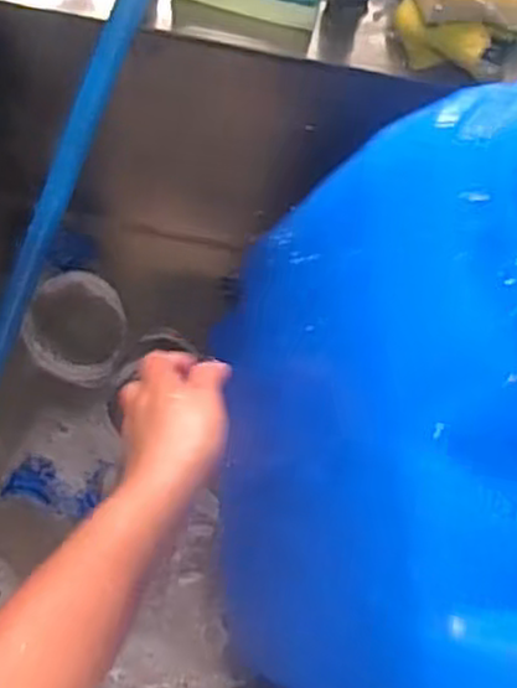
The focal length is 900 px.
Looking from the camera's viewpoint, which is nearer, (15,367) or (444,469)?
(444,469)

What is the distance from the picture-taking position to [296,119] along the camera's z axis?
2.846 feet

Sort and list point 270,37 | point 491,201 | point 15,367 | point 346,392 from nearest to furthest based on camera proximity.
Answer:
1. point 491,201
2. point 346,392
3. point 270,37
4. point 15,367

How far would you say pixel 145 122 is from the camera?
843mm

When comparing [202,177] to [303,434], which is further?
[202,177]

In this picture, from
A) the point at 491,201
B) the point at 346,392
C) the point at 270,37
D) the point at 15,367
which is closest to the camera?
the point at 491,201

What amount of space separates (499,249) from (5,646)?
270 millimetres

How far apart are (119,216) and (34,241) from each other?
23.4 centimetres

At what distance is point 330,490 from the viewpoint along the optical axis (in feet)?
1.574

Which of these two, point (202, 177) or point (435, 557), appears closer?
point (435, 557)

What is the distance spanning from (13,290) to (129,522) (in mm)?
273

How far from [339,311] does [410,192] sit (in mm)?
75

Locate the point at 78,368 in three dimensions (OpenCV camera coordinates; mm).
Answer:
(-169, 22, 838)

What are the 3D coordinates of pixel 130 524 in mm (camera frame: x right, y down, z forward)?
(-64, 89, 450)

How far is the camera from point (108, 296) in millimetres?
855

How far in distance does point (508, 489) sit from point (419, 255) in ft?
0.369

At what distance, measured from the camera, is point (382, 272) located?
0.426m

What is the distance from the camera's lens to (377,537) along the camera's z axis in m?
0.442

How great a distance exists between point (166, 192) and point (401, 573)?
0.534 metres

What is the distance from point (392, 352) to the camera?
1.407 feet

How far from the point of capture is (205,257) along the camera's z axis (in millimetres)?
892

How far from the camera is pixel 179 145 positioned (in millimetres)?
858

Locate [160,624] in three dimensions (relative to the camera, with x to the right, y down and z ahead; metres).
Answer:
(-0.086, 0.241, 0.796)
